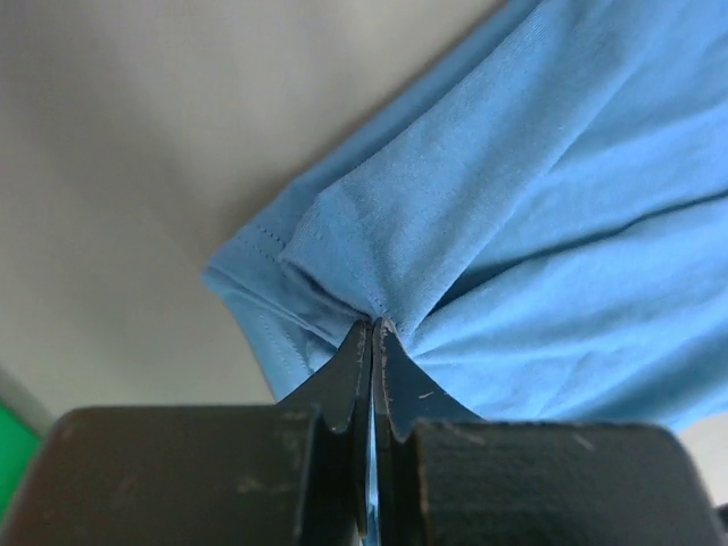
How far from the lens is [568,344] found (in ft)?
0.646

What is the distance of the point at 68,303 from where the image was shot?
0.536 feet

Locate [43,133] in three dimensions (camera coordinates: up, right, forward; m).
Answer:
(0.043, -0.101, 0.136)

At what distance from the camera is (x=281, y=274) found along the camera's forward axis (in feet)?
0.538

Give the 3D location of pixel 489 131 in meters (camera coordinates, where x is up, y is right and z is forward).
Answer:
(0.050, 0.042, 0.156)

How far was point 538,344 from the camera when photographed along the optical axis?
19.5cm

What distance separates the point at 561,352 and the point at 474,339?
44mm

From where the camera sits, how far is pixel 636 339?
0.204 meters

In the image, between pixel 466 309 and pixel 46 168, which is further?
pixel 466 309

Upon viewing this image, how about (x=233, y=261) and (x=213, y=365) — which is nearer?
(x=233, y=261)

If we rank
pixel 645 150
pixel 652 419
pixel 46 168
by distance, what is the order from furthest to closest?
pixel 652 419 > pixel 645 150 > pixel 46 168

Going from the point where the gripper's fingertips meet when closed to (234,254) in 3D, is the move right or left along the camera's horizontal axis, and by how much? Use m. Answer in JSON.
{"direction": "left", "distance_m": 0.050}

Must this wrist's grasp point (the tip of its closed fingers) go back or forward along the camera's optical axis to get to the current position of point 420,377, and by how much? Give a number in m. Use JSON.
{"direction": "back", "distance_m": 0.055}

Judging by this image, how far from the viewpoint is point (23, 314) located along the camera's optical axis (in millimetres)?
162

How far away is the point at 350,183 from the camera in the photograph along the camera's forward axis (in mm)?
155

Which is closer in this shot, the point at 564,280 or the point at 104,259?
the point at 104,259

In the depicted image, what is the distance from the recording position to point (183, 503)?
0.099 ft

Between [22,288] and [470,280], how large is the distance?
0.167m

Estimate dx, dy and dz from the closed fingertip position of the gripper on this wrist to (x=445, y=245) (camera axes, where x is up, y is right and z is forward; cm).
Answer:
(3.0, 2.7, 1.4)

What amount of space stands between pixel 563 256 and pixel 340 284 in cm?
9.3

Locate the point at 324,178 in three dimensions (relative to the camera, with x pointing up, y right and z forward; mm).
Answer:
(34, -16, 156)

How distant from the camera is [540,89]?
0.154m

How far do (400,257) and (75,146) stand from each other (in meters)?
0.112

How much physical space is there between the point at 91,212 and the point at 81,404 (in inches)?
3.48

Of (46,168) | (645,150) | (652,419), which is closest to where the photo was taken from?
(46,168)

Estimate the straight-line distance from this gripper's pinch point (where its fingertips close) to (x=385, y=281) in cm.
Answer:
2.2

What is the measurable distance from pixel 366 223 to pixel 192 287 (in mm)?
71
